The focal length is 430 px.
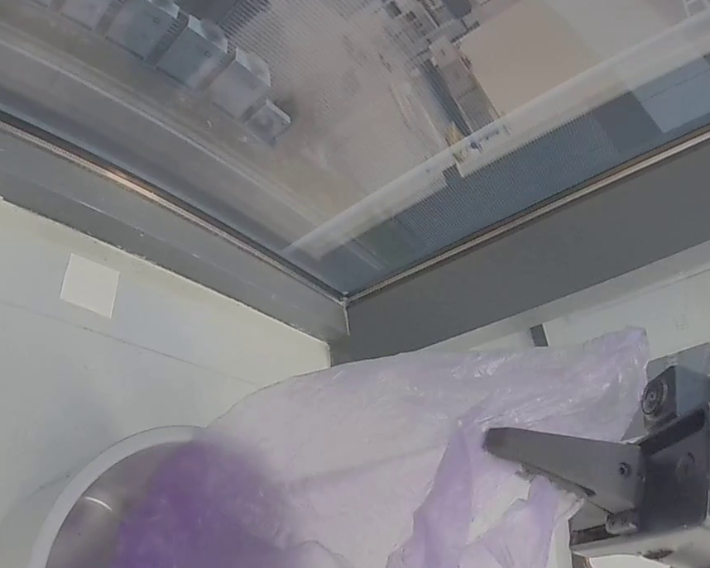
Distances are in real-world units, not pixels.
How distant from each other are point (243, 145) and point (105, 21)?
0.234 meters

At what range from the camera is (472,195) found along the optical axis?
0.706m

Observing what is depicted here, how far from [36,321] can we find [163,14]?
0.373 metres

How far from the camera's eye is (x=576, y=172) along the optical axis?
67.8 centimetres

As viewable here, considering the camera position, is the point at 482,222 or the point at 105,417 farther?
the point at 482,222

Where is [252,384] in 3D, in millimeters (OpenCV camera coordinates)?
(-163, 163, 680)

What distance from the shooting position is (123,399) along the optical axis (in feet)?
1.512

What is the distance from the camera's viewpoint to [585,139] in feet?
2.070

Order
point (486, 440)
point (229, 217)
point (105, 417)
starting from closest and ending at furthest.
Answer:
point (486, 440) → point (105, 417) → point (229, 217)

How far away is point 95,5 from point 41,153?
0.658 feet

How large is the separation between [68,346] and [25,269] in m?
0.111

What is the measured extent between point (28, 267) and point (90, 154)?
18.5cm

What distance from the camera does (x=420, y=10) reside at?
1.511ft

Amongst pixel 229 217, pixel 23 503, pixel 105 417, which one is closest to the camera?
pixel 23 503

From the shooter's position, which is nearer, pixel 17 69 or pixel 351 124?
pixel 17 69

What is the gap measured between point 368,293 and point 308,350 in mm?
164

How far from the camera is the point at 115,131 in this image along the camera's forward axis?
497 mm

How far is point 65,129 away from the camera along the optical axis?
0.469m

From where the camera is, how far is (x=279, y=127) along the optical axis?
556 millimetres

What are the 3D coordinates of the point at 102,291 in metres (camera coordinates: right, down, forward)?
(-0.327, 0.000, 0.502)

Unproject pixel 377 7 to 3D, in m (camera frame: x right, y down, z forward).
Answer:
(0.040, -0.299, 0.452)

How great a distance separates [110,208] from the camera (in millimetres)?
512

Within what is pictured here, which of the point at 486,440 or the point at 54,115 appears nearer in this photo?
the point at 486,440
